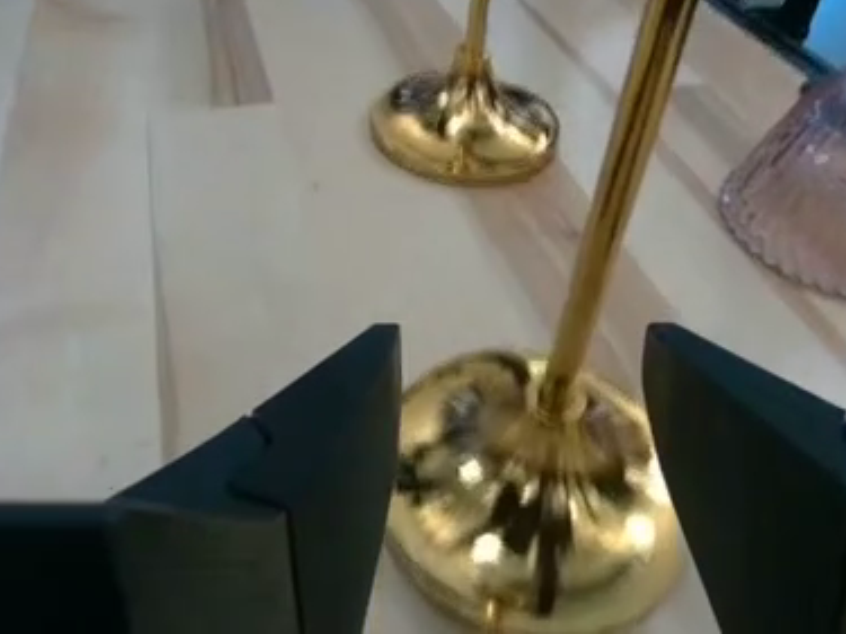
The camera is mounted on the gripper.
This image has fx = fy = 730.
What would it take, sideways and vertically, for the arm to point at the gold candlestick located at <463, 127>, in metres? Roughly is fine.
Left: 0.01 meters and up: 0.00 meters
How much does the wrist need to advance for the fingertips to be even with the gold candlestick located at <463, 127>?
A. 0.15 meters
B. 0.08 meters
A
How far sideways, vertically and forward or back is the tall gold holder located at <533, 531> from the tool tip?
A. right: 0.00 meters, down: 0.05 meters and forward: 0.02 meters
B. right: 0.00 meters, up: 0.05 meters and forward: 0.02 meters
A
